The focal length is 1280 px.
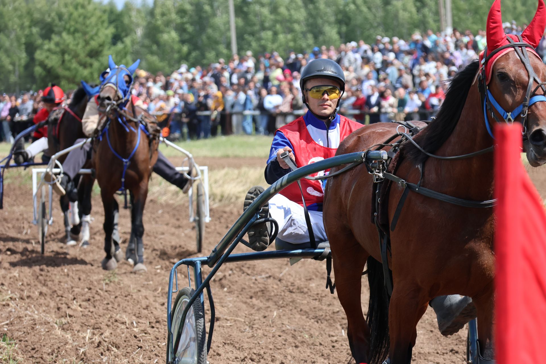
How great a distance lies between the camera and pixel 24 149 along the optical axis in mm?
19328

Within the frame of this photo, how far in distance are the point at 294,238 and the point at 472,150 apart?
10.1 feet

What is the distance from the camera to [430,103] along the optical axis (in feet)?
89.1

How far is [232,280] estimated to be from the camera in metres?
13.3

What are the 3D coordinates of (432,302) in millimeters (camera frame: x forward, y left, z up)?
(7207, -900, -677)

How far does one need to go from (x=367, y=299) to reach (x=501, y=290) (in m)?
9.33

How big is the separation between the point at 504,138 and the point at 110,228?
12.6 meters

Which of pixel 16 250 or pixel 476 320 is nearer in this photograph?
pixel 476 320

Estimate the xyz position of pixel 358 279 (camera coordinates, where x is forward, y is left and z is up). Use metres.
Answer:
(7.61, -0.51, -0.58)

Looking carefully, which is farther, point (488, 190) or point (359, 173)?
point (359, 173)

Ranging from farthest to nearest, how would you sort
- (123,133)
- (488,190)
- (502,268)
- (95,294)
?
(123,133) → (95,294) → (488,190) → (502,268)

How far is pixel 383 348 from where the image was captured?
7.25 meters

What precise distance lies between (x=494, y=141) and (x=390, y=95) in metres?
23.5

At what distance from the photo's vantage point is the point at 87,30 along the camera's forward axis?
76.5 m

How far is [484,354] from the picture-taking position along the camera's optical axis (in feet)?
19.0

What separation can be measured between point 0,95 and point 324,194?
60079 millimetres

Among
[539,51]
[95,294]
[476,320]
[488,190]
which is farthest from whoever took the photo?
[539,51]

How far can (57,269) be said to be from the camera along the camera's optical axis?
13937mm

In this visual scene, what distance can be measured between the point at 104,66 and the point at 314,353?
6792cm

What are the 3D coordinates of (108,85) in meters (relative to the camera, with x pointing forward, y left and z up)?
(14.36, 1.85, 1.08)

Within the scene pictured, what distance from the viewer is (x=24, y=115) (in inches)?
1719

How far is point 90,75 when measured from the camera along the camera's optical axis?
2943 inches

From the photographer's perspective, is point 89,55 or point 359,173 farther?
point 89,55
